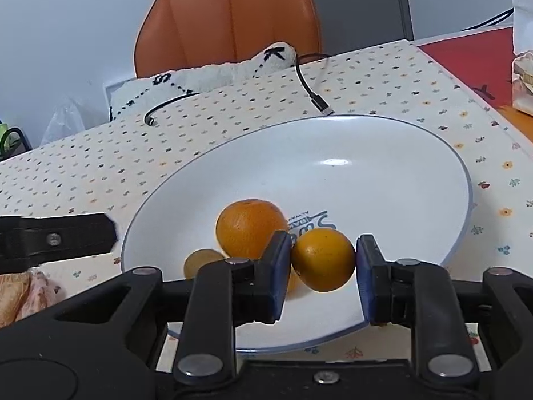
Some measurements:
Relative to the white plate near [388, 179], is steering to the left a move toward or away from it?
away from
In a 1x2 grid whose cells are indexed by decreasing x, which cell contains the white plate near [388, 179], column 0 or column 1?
column 0
